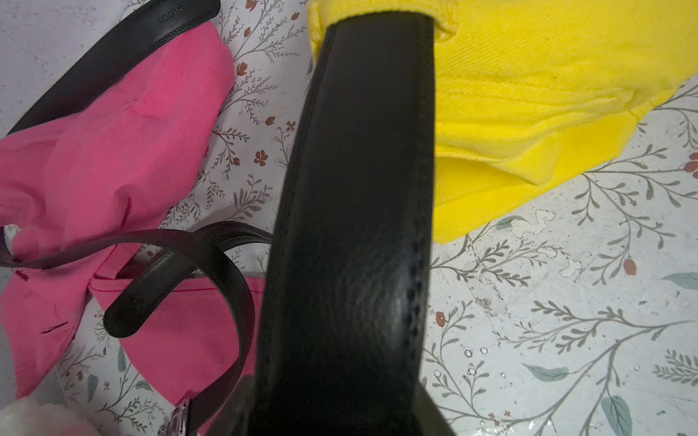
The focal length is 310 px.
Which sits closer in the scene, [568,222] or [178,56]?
[568,222]

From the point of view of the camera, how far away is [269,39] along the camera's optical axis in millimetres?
332

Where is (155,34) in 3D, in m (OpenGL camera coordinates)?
(-0.188, 0.167, -0.286)

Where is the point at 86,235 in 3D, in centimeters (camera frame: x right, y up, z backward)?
(-25.9, -1.6, -28.7)

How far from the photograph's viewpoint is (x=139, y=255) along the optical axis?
32.5 centimetres

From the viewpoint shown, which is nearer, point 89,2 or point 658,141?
point 658,141

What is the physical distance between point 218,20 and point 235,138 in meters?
0.14

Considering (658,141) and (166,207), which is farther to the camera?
(166,207)

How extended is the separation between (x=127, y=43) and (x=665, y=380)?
50.5 centimetres

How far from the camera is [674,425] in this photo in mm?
212

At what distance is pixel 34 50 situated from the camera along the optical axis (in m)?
0.40

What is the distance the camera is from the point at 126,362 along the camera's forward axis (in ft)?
1.15

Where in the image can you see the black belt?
(355, 181)

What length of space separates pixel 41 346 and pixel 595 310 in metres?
0.58

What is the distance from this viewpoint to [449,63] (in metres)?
0.11

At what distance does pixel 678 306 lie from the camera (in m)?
0.22

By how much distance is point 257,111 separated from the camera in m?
0.33

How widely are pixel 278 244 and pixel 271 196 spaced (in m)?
0.25
